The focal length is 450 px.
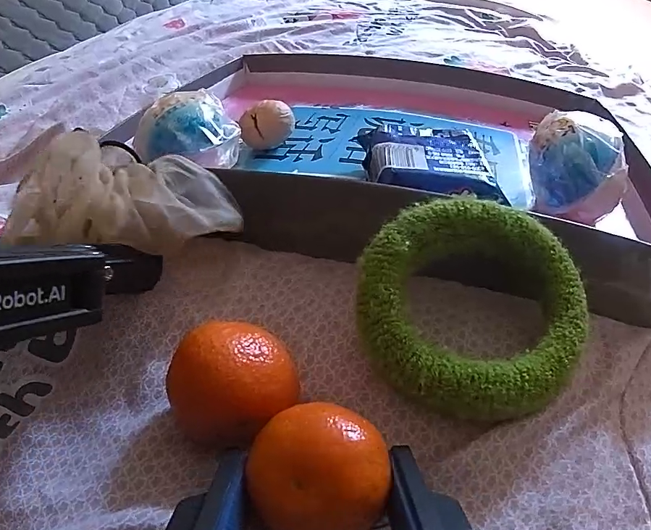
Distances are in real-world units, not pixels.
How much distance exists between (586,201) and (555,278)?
0.054 m

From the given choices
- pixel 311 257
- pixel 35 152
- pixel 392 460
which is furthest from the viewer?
pixel 35 152

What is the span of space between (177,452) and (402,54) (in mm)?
455

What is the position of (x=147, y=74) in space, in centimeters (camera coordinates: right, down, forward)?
(-17.8, -20.3, 40.3)

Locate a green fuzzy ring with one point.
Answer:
(470, 309)

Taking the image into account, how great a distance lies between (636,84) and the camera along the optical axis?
0.441 meters

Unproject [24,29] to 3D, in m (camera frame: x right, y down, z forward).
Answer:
(-0.540, -0.468, 0.599)

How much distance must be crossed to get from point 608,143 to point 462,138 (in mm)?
70

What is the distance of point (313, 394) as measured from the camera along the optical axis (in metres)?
0.135

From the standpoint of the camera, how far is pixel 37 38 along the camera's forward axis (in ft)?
2.072

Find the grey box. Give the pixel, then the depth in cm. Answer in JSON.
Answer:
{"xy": [615, 273], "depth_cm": 14.6}

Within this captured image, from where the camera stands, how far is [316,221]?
0.578ft

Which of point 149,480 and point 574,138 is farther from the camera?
point 574,138

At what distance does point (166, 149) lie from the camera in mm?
190

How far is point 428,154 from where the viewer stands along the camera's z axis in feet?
0.636

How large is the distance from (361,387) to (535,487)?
63mm

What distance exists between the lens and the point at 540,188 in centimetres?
18.4

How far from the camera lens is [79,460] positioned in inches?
4.62

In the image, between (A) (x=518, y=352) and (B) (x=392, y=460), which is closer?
(B) (x=392, y=460)
